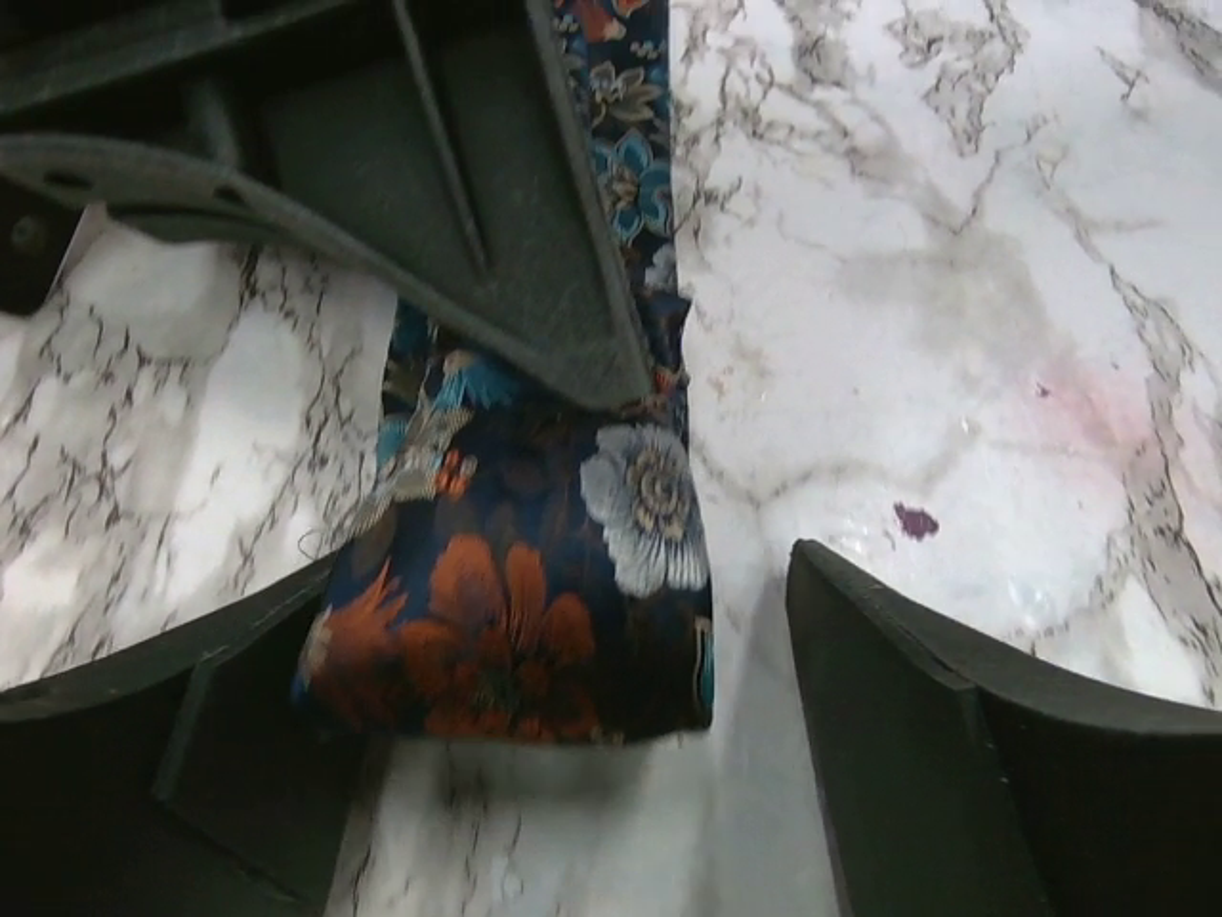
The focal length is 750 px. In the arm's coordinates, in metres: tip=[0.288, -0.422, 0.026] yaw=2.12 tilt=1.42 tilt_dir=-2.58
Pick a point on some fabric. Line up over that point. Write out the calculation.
Fabric: at (520, 597)
Going straight down, the gripper lands at: (584, 561)
Error right in the picture ≈ -0.004 m
Error up in the picture ≈ -0.026 m
Picture right, in the arm's axes = (cos(yaw), sin(yaw)) = (cos(2.12), sin(2.12)) = (-0.522, 0.853)
Picture up, in the arm's axes = (-sin(yaw), cos(yaw)) = (-0.853, -0.522)
Move = error right · picture right + error up · picture up = -0.004 · (-0.522, 0.853) + (-0.026) · (-0.853, -0.522) = (0.024, 0.010) m
Goal = tip + move = (0.288, -0.422) + (0.024, 0.010) = (0.312, -0.412) m
Distance to move = √(0.024² + 0.010²) = 0.026 m
Lined up already (within 0.02 m)? 0.026 ≥ 0.02, so no
